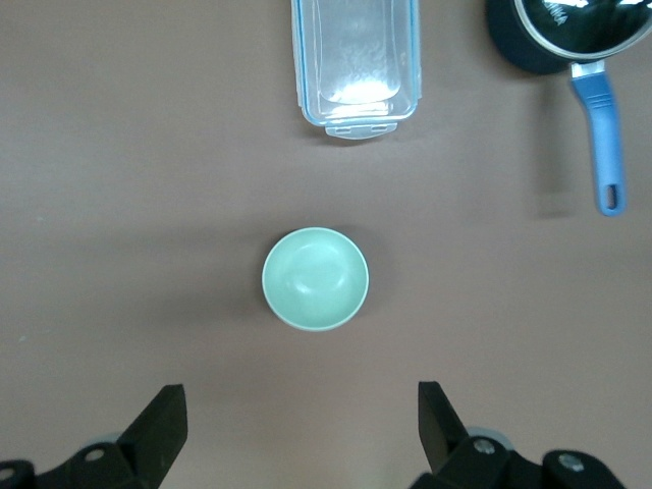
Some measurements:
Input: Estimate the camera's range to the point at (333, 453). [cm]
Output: 59.3 centimetres
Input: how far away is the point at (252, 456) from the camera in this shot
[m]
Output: 0.592 metres
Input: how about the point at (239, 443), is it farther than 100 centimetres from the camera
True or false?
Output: false
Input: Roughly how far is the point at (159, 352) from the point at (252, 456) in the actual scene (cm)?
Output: 21.1 centimetres
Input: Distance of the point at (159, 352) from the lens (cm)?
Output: 56.3 centimetres
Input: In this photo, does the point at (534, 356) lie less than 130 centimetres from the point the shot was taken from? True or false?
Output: true
